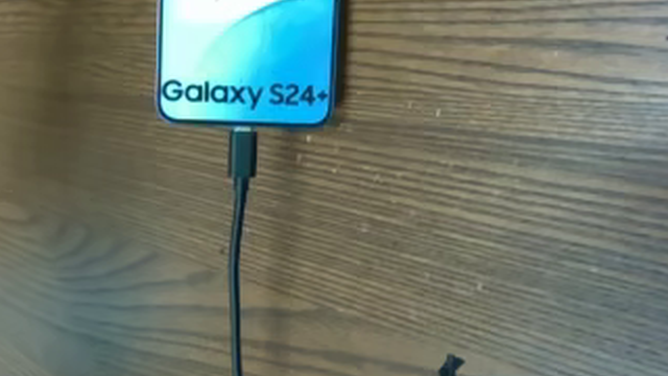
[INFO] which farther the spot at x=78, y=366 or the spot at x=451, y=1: the spot at x=78, y=366
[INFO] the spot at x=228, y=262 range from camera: 357mm
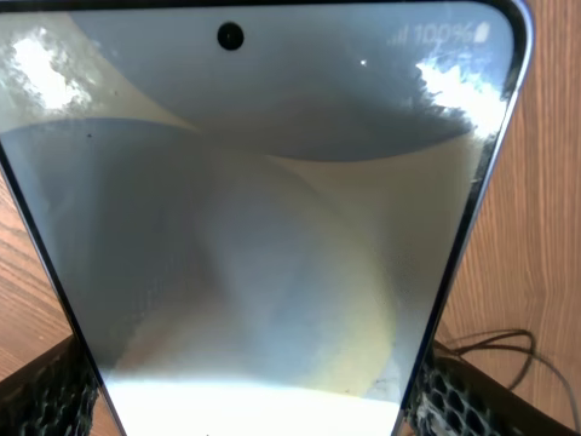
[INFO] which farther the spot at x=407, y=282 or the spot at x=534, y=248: the spot at x=534, y=248
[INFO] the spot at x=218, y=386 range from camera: 84mm
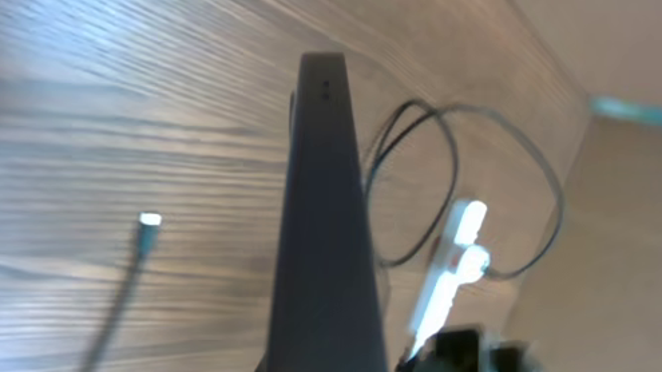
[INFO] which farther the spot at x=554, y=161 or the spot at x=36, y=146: the spot at x=554, y=161
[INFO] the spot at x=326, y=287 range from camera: 71mm
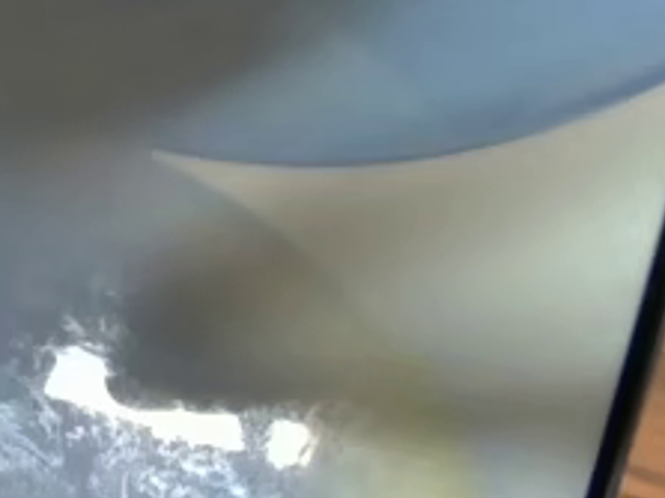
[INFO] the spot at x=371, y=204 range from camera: 62mm
